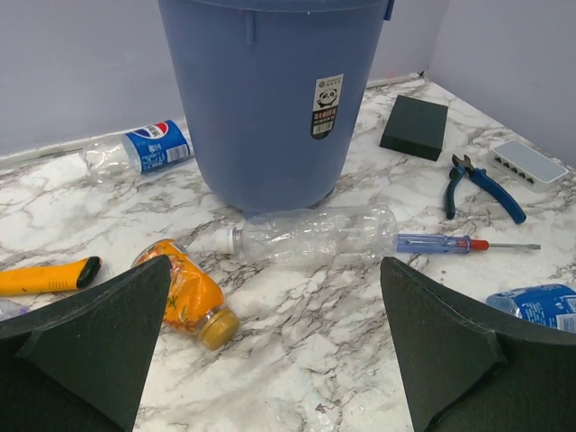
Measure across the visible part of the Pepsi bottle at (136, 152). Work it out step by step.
Real size ≈ 6.0 cm
Edges: (130, 132), (143, 173)
Apparent size = sqrt((143 - 130)^2 + (173 - 132)^2) = 43 px
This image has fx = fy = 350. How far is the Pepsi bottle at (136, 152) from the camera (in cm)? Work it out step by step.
Distance = focal length * real size / apparent size = 350 * 6.0 / 43 = 48.8 cm
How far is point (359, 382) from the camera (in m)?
0.338
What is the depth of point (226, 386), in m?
0.328
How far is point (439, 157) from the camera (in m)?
0.601
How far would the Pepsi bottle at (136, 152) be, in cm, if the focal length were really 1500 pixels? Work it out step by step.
Distance = focal length * real size / apparent size = 1500 * 6.0 / 43 = 209.3 cm
